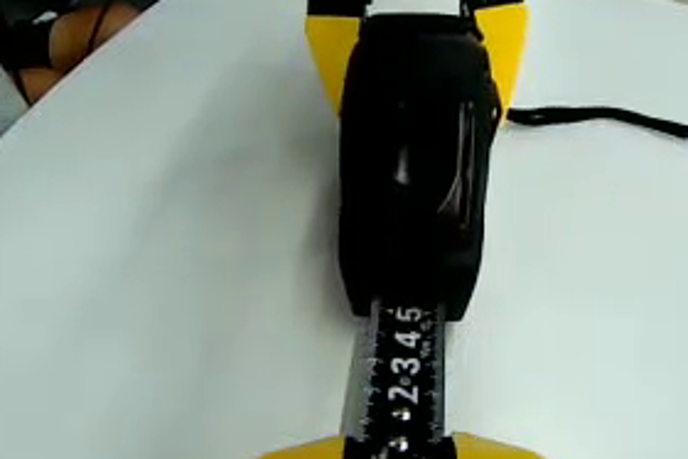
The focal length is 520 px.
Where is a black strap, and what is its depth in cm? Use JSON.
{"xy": [531, 116], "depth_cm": 26.6}
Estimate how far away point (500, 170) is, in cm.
23.8
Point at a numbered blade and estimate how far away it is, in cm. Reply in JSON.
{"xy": [394, 447], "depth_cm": 11.5}
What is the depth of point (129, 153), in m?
0.247
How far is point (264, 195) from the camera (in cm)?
22.2
